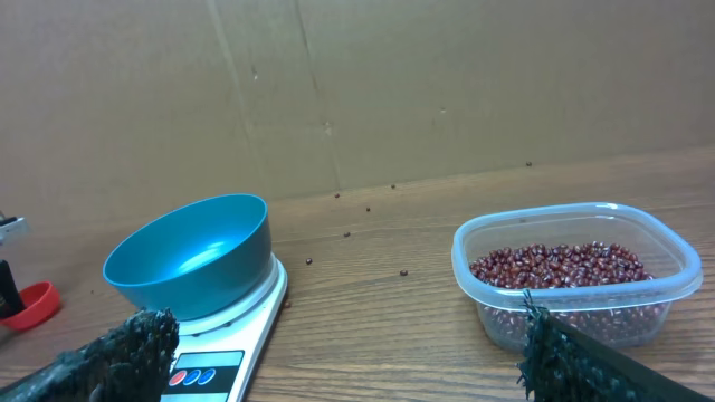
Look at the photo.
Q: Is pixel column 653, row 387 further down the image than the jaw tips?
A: Yes.
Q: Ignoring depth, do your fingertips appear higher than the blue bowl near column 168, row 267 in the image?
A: No.
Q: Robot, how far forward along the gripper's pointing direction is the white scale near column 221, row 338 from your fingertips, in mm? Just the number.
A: 183
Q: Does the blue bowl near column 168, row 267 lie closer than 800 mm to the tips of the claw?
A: Yes.
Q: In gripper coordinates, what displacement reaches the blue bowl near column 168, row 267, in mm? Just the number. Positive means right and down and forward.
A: (-221, 178, 280)
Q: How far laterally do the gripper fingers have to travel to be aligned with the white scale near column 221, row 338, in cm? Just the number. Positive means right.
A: -12.7
